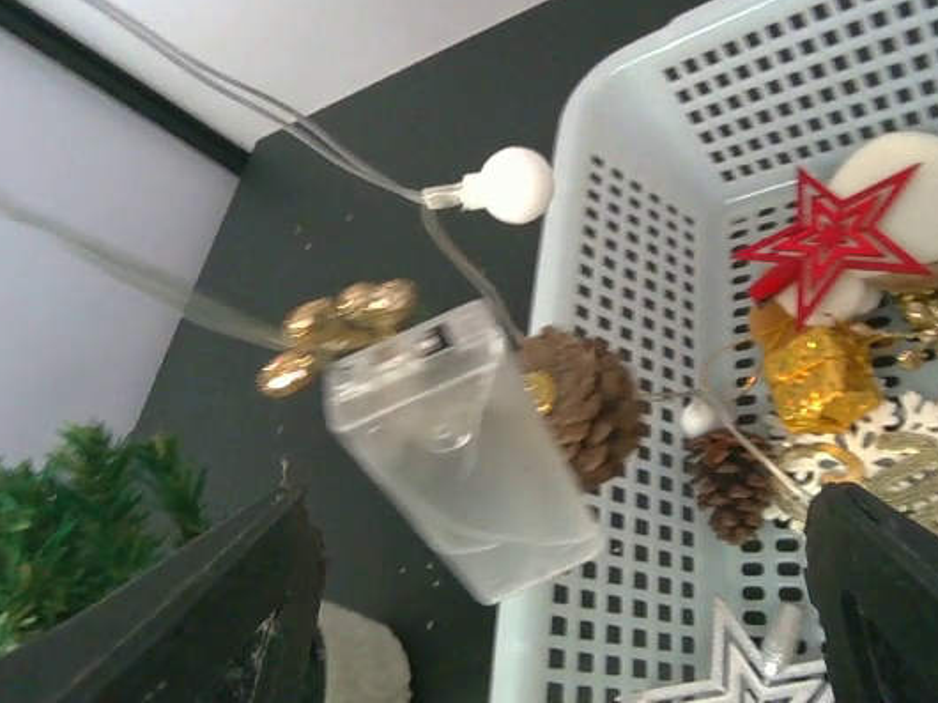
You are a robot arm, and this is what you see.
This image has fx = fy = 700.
Q1. To keep a napkin apart from the pine cone @ (x=731, y=482), which side of the photo, right or left, should it be placed on?
A1. left

Q2. Does the left side of the frame lie nearer to the red star @ (x=832, y=238) than the right side does?
A2. no

Q3. Trimming the image upward from its lower edge, which of the red star @ (x=832, y=238) or the pine cone @ (x=731, y=482) is the last to be trimmed off?
A3. the red star

